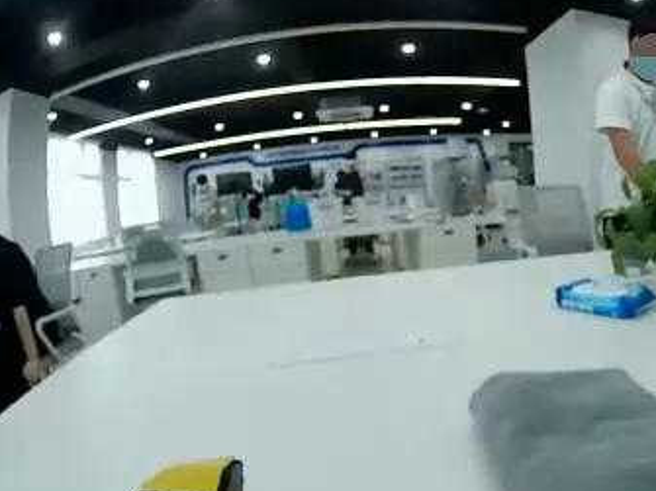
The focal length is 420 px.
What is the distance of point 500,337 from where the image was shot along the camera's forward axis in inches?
22.62

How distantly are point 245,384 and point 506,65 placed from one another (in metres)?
5.93

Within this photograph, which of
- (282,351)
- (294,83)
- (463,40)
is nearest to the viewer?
(282,351)

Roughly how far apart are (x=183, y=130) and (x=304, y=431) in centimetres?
702.6

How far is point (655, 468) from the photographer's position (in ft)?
0.56

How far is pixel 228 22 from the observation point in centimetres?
356.6

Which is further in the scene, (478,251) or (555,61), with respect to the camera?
(555,61)

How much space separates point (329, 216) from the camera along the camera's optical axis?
3.46 m

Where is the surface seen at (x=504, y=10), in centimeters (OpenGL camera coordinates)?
(162.6, 251.9, -356.6)

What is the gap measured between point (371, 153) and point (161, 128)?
11.488ft

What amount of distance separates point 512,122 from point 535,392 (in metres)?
6.48

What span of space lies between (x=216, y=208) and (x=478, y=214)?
154.14 inches

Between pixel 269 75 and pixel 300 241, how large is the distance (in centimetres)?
314.9

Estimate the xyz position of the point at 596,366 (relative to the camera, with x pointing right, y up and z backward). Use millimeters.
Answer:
(320, -147, -412)

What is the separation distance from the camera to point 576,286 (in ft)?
2.24

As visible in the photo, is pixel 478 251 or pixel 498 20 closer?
pixel 478 251

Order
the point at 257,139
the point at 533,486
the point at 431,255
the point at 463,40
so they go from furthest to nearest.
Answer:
the point at 257,139
the point at 463,40
the point at 431,255
the point at 533,486

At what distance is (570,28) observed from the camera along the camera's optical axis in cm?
320.5

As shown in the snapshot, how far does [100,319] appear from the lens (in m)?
2.83

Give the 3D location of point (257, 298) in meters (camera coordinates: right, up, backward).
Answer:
(-0.189, -0.133, -1.083)

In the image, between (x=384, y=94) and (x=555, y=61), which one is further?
(x=384, y=94)

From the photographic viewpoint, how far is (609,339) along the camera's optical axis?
0.48 metres

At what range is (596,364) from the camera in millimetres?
416
